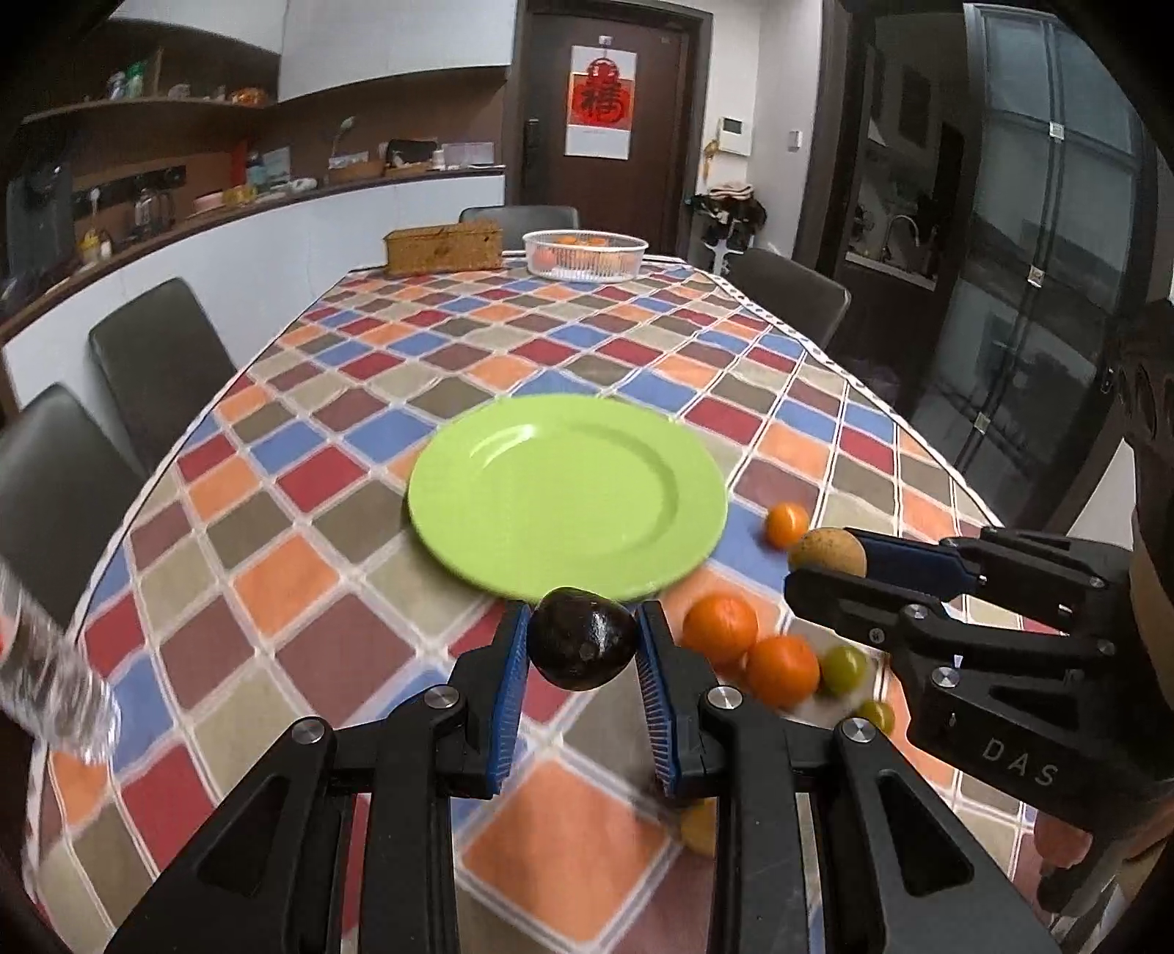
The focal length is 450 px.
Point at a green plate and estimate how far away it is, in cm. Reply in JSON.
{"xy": [532, 494], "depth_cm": 31.5}
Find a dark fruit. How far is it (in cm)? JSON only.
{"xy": [580, 637], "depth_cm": 10.7}
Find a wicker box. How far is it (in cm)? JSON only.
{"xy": [467, 246], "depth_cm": 82.5}
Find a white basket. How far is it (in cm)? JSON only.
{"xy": [617, 260], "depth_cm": 81.3}
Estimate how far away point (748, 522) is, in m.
0.313
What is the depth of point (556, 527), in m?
0.294
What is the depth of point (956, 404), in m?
1.055
